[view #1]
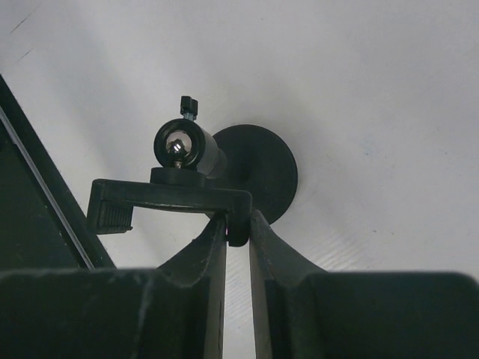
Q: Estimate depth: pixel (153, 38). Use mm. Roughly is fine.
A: 343 millimeters
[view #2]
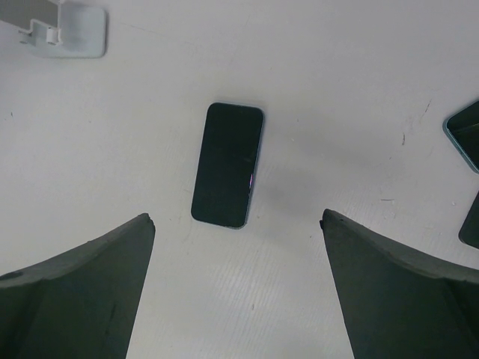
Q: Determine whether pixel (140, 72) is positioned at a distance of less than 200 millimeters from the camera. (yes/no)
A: no
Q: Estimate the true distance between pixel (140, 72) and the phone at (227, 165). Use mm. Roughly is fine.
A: 172 millimeters
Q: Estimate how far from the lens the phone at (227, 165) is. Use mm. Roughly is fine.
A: 350 millimeters
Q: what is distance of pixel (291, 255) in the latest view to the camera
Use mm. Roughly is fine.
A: 341 millimeters
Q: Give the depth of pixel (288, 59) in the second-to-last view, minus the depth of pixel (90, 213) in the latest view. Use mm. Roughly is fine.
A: -86 millimeters
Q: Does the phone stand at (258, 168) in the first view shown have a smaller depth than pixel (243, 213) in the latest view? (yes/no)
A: yes
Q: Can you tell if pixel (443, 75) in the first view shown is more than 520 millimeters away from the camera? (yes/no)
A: no
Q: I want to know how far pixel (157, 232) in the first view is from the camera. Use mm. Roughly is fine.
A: 329 millimeters
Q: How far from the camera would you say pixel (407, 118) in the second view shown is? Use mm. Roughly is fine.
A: 315 millimeters
